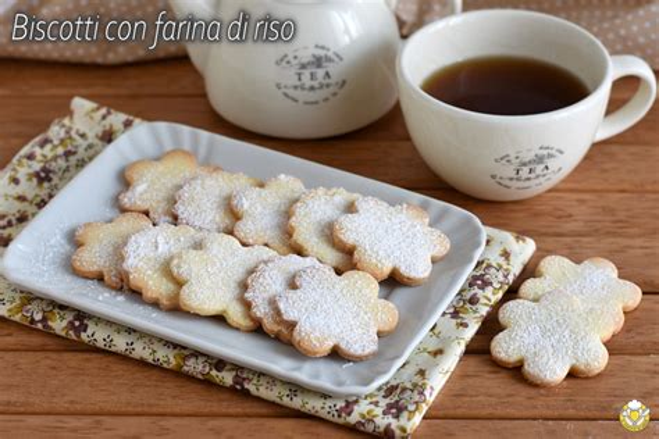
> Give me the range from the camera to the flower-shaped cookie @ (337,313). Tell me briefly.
Approximately 683 mm.
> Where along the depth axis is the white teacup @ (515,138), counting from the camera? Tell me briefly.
About 736 mm.
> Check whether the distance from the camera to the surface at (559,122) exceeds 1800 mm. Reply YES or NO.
NO
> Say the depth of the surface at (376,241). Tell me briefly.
Around 716 mm.
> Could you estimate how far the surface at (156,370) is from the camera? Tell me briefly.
695 mm from the camera.
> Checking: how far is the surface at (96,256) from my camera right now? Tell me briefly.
721 mm or so.
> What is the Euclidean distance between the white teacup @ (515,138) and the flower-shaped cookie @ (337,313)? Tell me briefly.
I'd say 126 mm.
